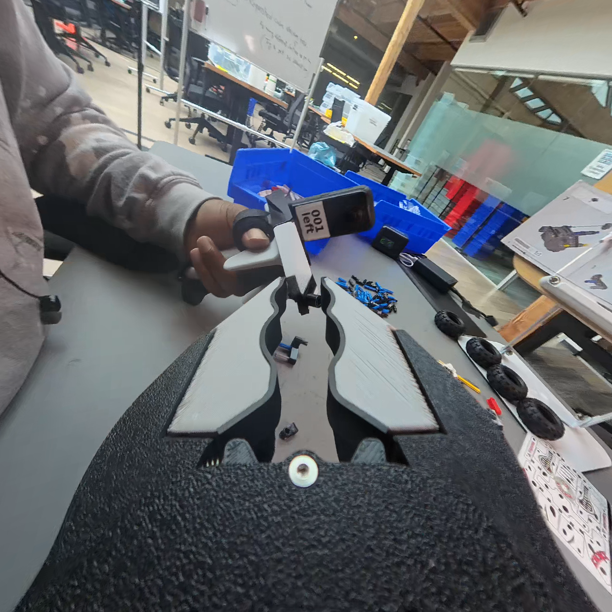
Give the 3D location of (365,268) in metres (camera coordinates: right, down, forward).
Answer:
(0.126, -0.080, 0.545)

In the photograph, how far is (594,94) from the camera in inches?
124.94

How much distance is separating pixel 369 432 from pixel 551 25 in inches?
232.80

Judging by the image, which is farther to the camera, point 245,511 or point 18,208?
point 18,208

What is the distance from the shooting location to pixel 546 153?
3.406 meters

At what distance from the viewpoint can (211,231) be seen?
0.838 feet

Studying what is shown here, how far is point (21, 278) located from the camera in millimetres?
178

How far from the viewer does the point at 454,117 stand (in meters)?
4.797

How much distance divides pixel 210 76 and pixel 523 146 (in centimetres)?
421.2

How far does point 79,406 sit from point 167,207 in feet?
0.634

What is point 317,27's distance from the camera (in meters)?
1.847

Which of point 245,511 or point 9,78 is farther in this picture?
point 9,78

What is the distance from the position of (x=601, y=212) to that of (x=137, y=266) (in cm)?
60.4

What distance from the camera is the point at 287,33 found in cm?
182.8

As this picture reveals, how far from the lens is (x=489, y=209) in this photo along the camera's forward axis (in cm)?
415.5

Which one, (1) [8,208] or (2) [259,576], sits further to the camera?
(1) [8,208]

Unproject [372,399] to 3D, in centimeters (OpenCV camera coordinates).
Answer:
(1.8, 2.6, 7.1)
